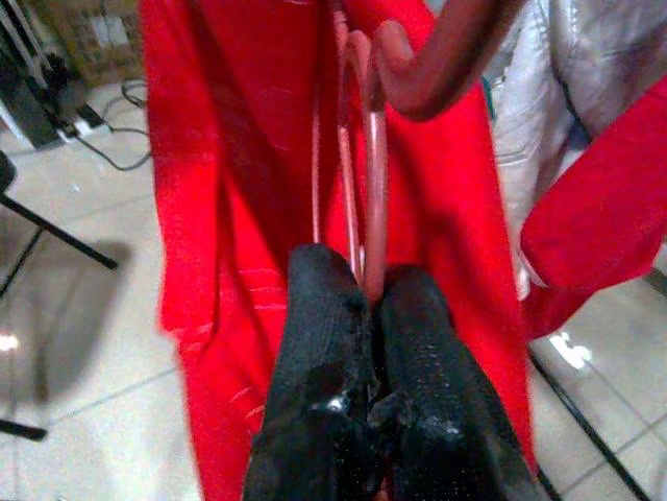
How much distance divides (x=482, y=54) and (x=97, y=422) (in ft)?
3.184

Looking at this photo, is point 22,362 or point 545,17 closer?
point 545,17

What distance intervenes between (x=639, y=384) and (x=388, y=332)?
40.66 inches

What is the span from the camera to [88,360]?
2.938ft

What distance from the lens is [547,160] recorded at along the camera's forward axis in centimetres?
50.8

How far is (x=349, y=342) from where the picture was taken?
6.4 centimetres

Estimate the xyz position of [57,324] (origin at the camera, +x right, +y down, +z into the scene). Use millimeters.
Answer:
(-628, 179, 955)

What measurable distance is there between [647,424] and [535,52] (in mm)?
781

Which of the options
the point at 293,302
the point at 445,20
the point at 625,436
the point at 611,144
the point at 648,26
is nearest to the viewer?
the point at 445,20

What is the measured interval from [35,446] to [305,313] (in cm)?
99.6

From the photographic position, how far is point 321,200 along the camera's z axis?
0.187 m

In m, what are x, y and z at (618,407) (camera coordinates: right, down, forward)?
(0.561, 0.319, 0.829)

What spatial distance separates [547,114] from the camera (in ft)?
1.482

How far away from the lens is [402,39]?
0.068 m

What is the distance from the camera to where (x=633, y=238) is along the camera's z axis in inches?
13.33

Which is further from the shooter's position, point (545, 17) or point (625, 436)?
point (625, 436)

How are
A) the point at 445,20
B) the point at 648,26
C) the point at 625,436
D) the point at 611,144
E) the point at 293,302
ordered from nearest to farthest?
the point at 445,20 < the point at 293,302 < the point at 611,144 < the point at 648,26 < the point at 625,436

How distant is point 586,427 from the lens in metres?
0.803

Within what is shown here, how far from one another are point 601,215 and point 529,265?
0.087 m

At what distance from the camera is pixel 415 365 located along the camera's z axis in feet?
0.203

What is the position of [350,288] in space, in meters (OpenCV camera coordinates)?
(0.003, 0.008, 0.074)

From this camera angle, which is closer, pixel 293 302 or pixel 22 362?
pixel 293 302

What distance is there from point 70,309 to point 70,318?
0.026 m
